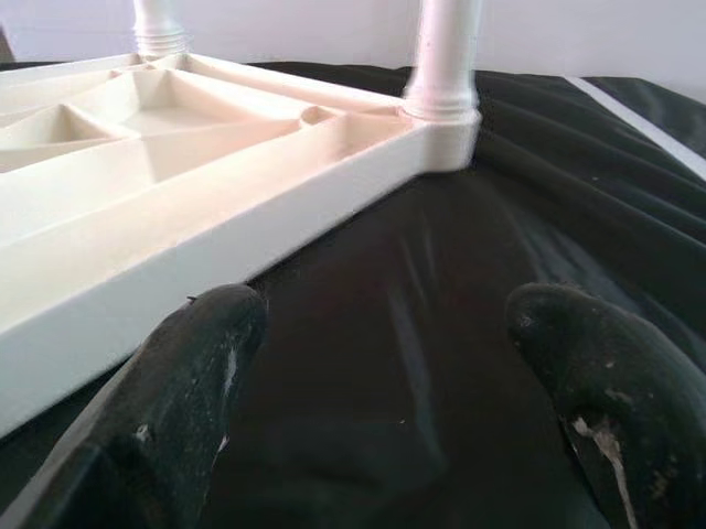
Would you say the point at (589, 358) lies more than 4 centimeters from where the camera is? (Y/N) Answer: Y.
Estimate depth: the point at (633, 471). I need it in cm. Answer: About 6.3 centimeters.
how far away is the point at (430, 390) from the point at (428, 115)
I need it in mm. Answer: About 178 millimeters.
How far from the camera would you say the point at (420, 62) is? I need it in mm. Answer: About 266 millimeters.
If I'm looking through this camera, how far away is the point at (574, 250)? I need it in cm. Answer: About 22.7 centimeters.
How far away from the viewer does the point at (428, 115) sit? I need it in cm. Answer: About 26.8 centimeters.
